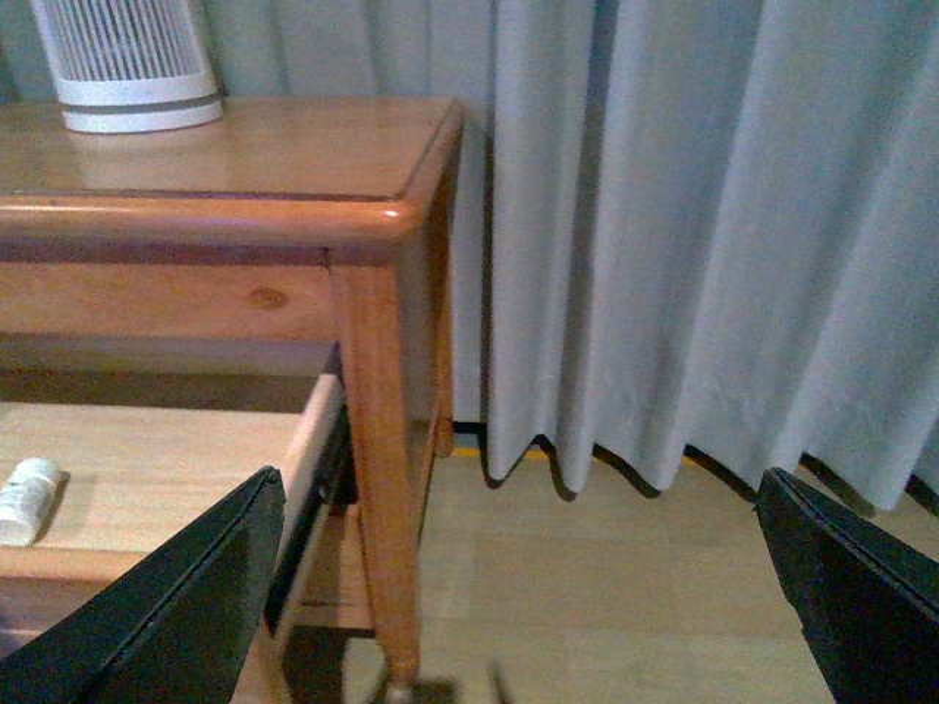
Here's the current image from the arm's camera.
As viewed from the wrist camera, by how much is the medicine bottle located at (27, 500) above or below the gripper's line?
17.2 cm down.
Forward gap along the approach axis between gripper tips and the medicine bottle located at (27, 500)?
17.5 cm.
Left or right: where is the medicine bottle located at (27, 500) relative to the jaws?
Left.
